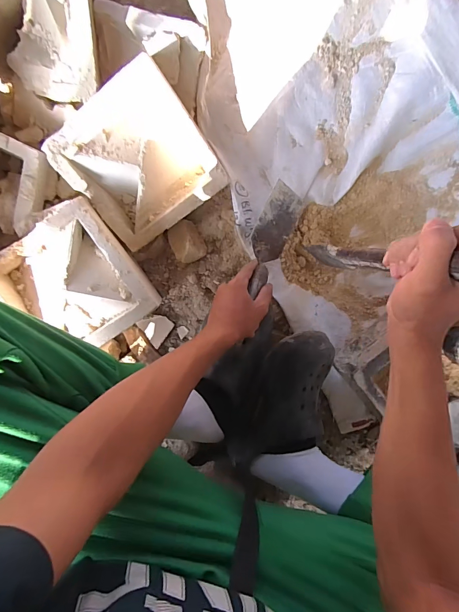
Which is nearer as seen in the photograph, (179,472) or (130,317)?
(179,472)

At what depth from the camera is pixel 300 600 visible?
347 millimetres

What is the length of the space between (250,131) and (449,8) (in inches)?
13.61

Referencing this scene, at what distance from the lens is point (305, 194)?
1.920 ft

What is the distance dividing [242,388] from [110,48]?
575 millimetres

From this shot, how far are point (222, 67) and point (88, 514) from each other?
25.69 inches

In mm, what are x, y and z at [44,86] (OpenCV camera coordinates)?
(-265, -315, 497)

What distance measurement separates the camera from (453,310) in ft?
0.860

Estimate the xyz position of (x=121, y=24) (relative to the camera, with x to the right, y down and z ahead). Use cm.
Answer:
(-15.8, -41.1, 50.6)

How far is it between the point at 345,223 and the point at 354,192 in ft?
0.169

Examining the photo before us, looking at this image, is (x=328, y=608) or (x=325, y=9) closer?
(x=328, y=608)

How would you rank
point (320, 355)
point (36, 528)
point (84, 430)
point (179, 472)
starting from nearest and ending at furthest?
point (36, 528), point (84, 430), point (179, 472), point (320, 355)

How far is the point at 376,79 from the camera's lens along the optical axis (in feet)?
1.881

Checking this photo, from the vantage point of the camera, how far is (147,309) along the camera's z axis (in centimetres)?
54.0

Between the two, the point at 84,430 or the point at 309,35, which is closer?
the point at 84,430

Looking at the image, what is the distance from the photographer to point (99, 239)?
50.9 centimetres

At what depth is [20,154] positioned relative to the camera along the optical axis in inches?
20.67

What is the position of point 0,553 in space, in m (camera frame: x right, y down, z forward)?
(-0.126, 0.135, 0.190)

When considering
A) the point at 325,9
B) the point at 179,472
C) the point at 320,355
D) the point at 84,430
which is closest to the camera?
the point at 84,430

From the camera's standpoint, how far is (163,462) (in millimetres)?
425

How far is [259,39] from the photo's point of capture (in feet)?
1.900

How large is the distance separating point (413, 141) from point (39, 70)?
58.6 cm

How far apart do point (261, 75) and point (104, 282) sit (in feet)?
1.416
